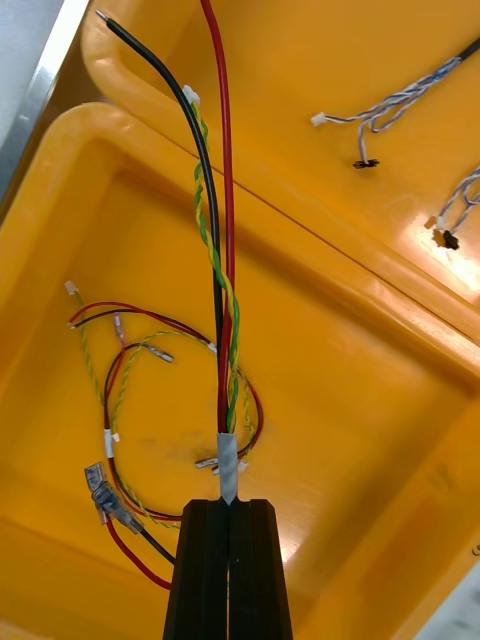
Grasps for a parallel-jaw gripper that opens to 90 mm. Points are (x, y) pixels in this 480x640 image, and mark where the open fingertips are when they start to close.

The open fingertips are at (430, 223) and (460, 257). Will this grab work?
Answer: Yes

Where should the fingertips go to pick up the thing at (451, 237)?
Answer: [[430, 254], [462, 225]]

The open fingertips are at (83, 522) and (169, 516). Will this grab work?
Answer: Yes

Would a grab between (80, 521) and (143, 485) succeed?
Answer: Yes

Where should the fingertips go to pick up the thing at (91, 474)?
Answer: [[100, 544], [155, 514]]

